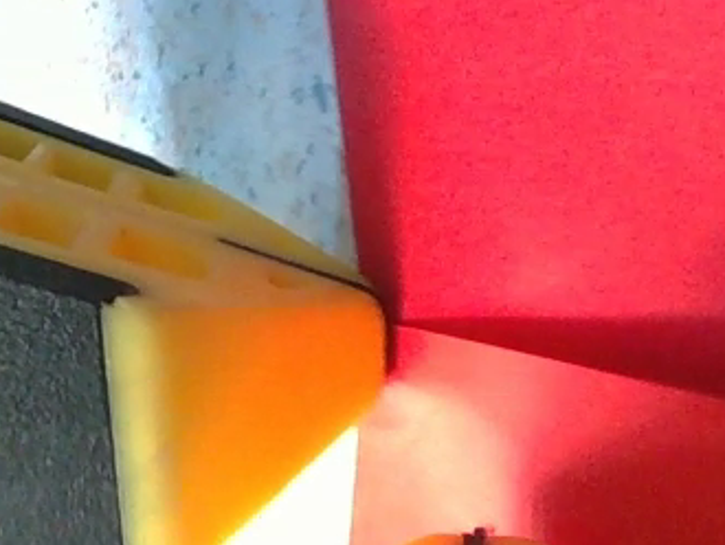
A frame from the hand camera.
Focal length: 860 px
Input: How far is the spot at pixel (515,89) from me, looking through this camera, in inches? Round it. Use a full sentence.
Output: In camera coordinates, the spot at pixel (515,89) has a depth of 3 inches.
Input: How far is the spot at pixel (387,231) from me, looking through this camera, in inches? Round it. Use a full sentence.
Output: In camera coordinates, the spot at pixel (387,231) has a depth of 4 inches.
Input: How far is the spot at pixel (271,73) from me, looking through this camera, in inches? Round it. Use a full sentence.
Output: In camera coordinates, the spot at pixel (271,73) has a depth of 5 inches.
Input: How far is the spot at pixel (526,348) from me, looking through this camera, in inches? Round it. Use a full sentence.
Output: In camera coordinates, the spot at pixel (526,348) has a depth of 4 inches.
